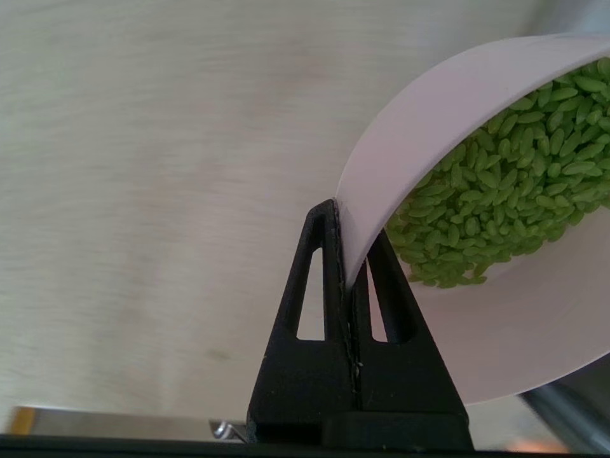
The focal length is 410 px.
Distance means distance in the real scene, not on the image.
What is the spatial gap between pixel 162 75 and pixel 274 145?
0.075 metres

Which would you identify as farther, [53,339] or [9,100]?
[53,339]

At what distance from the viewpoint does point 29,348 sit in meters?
0.253

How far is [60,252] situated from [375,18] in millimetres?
230

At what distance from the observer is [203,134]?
23.8cm

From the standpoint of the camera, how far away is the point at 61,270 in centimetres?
23.8

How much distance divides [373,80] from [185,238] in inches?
6.13

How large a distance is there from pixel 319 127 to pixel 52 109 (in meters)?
0.149

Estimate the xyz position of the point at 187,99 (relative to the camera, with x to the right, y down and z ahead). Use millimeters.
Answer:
(-65, -71, 227)

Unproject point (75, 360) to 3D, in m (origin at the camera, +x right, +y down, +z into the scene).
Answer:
(-0.151, 0.087, 0.267)

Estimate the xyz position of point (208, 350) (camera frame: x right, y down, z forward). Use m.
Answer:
(-0.070, 0.090, 0.301)

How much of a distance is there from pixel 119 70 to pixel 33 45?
1.48 inches

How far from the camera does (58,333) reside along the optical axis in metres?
0.255

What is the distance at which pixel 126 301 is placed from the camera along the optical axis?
0.261 meters

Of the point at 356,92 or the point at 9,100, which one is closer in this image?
the point at 9,100

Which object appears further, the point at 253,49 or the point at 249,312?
the point at 249,312

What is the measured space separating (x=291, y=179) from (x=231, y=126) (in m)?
0.053

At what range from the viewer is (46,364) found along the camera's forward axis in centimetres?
26.2

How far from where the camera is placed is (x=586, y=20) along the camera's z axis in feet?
0.997

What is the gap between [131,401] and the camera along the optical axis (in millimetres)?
297

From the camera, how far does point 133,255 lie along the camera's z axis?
9.87 inches
